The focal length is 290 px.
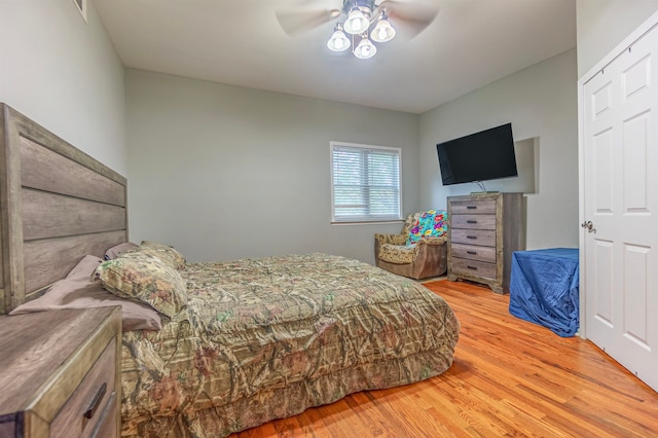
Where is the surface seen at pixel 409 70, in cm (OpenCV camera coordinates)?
(95, -175, 346)

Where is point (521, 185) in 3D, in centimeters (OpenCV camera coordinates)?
(241, -42, 367)

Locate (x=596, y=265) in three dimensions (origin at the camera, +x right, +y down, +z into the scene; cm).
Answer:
(192, 34, 211)

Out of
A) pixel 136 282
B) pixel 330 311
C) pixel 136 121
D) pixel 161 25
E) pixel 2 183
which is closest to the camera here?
pixel 2 183

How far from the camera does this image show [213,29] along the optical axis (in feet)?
8.61

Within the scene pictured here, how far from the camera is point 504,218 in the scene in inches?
137

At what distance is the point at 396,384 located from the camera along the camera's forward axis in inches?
66.7

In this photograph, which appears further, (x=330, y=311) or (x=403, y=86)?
(x=403, y=86)

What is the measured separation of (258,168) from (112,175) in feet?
5.68

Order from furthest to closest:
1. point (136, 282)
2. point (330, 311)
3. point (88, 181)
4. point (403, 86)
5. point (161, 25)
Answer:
point (403, 86) > point (161, 25) > point (88, 181) > point (330, 311) > point (136, 282)

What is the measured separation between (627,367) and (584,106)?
72.1 inches

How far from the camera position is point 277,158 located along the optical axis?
160 inches

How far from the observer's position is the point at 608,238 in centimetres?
198

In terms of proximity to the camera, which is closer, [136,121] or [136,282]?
[136,282]

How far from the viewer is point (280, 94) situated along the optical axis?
406cm

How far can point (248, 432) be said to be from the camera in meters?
1.38

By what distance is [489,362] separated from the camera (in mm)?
1955

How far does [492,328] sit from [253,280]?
2.06 meters

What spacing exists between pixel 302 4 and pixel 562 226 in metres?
3.44

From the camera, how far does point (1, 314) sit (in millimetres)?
1014

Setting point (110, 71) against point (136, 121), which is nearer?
point (110, 71)

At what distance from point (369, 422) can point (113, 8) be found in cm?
341

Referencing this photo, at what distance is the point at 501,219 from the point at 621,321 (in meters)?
1.74
